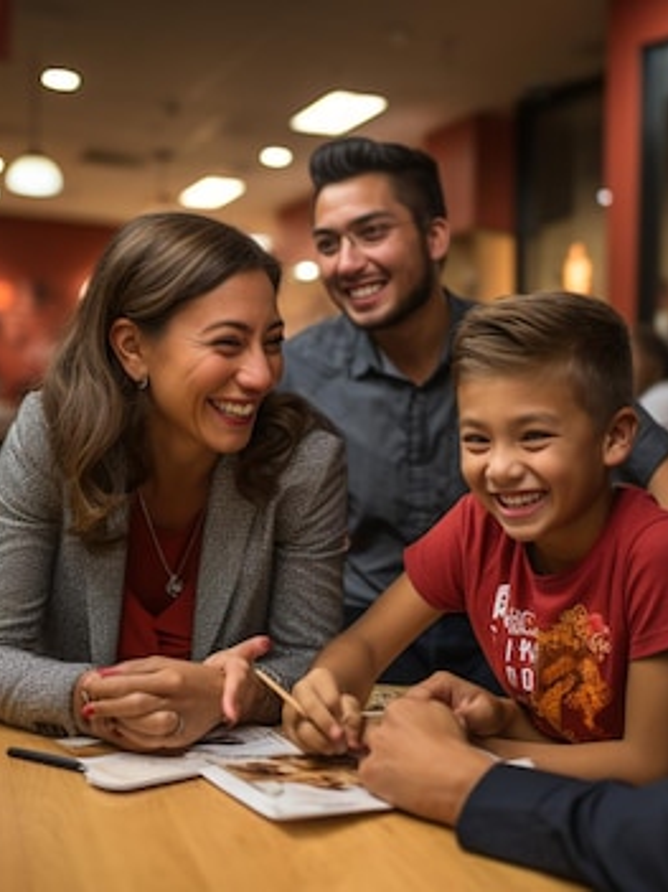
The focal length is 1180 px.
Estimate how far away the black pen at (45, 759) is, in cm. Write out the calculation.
Edge pixels: (6, 750), (84, 766)
Physical size across the view ≈ 8.9 cm
Size in pixels = √((84 − 6)² + (766 − 750)²) = 80 px
Distance from the camera = focal length × physical size ÷ size in pixels = 1180 × 8.9 ÷ 80 = 131.3 cm
